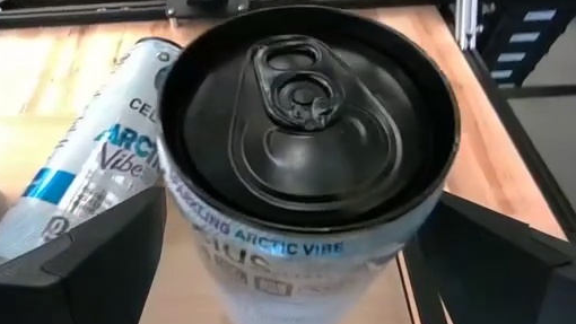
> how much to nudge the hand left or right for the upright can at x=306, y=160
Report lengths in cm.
Right 0.1 centimetres.
